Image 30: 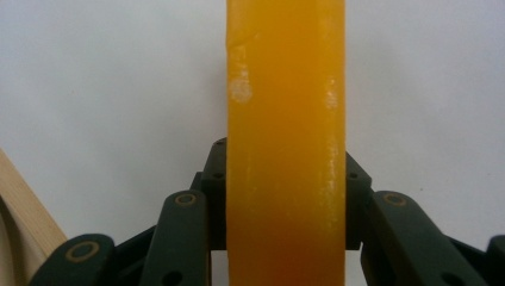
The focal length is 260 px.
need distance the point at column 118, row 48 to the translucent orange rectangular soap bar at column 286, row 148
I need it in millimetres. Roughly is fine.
About 110 millimeters.
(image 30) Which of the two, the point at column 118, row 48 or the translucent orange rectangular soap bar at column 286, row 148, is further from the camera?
The point at column 118, row 48.
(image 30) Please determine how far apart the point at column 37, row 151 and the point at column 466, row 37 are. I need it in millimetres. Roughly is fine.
About 221 millimeters.
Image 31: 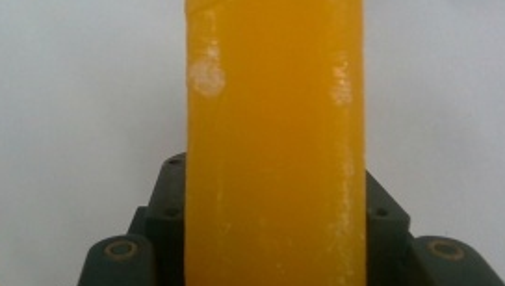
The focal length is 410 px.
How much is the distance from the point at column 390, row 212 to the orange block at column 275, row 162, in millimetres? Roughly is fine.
About 29 millimeters.
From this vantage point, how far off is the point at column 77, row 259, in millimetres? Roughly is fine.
About 180 millimeters.
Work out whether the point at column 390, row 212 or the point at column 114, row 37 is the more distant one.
The point at column 114, row 37.
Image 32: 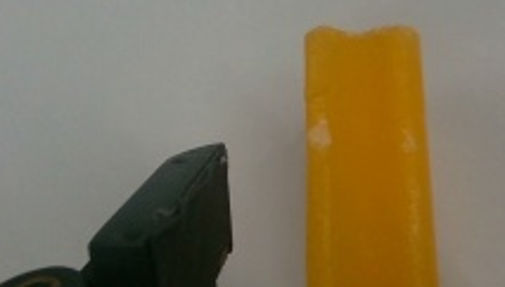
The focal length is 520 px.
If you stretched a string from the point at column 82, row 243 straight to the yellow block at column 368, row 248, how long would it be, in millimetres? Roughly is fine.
About 124 millimeters.
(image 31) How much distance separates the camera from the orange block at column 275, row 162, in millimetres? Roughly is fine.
About 69 millimeters.
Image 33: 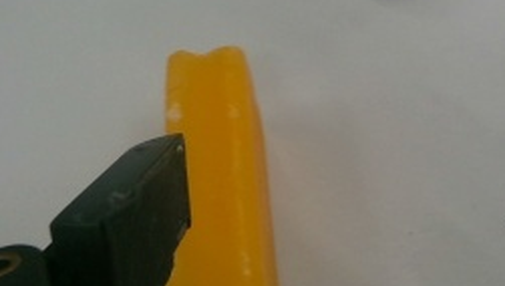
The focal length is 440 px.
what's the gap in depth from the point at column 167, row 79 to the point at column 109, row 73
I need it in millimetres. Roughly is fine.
About 93 millimeters.
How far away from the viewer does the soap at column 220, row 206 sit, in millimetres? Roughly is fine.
About 137 millimeters.
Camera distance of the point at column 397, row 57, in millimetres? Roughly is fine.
About 228 millimeters.
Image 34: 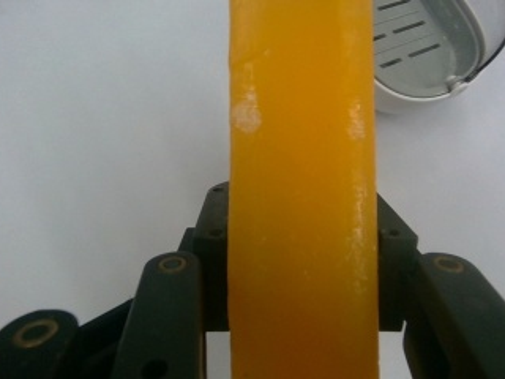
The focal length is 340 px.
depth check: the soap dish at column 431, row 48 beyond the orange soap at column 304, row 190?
Yes.
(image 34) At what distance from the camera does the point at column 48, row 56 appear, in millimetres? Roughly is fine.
About 232 millimeters.
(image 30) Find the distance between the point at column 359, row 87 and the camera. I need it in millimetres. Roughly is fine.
About 125 millimeters.
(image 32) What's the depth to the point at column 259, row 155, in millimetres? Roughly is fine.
About 192 millimeters.
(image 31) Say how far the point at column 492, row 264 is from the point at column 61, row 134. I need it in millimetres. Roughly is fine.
About 210 millimeters.
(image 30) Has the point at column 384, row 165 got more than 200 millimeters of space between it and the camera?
No.
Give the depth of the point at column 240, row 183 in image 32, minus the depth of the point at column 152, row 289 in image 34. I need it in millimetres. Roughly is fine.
125 millimeters.
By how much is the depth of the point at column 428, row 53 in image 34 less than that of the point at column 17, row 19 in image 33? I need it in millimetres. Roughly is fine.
94 millimeters.
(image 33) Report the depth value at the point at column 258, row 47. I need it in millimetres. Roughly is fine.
About 245 millimeters.
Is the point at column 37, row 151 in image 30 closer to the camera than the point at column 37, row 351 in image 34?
No.
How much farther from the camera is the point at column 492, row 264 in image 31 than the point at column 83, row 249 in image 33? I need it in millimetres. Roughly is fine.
122 millimeters.
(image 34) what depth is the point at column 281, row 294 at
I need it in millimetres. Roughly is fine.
About 69 millimeters.
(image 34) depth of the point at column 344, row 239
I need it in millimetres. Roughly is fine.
About 68 millimeters.
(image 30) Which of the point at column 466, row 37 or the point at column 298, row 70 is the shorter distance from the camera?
The point at column 298, row 70.
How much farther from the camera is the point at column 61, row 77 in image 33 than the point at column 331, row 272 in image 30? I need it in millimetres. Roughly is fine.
189 millimeters.
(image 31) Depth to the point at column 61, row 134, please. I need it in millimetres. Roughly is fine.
About 188 millimeters.
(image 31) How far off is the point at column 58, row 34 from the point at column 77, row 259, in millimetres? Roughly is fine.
About 110 millimeters.
